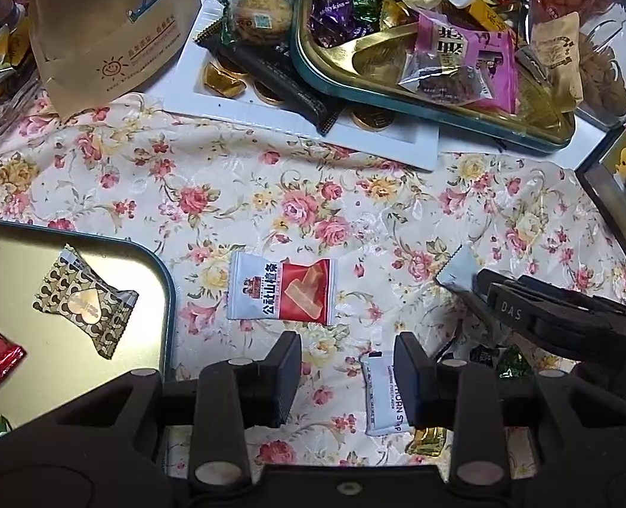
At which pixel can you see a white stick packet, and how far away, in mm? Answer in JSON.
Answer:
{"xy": [381, 396], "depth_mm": 311}

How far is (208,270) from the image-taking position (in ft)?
1.040

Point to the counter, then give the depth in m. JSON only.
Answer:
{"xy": [288, 202], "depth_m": 0.342}

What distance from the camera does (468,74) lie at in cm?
29.5

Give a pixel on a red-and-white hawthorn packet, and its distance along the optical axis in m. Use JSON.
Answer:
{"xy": [282, 289], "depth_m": 0.314}

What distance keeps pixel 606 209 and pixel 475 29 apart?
0.816 feet

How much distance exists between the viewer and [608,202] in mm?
409

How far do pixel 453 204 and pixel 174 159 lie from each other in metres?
0.234

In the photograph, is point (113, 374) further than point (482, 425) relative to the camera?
Yes

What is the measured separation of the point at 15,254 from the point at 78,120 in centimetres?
11.7

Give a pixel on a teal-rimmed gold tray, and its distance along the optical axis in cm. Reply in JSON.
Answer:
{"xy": [306, 47], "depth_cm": 30.2}

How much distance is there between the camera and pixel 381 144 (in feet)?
1.152

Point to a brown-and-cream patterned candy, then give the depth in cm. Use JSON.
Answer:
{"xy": [86, 307], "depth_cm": 27.7}

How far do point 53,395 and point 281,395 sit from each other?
25.3 centimetres

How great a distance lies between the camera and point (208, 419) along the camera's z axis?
78 mm

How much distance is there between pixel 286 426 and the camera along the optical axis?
304 millimetres

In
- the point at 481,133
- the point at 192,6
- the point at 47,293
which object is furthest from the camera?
the point at 481,133

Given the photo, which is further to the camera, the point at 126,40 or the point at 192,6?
the point at 192,6

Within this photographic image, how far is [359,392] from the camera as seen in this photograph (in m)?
0.321

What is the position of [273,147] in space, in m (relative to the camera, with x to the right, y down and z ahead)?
(-0.031, -0.080, 0.331)

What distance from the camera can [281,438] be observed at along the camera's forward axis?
30.1 cm

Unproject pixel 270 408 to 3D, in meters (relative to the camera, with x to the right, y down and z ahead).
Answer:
(-0.010, 0.037, 0.101)
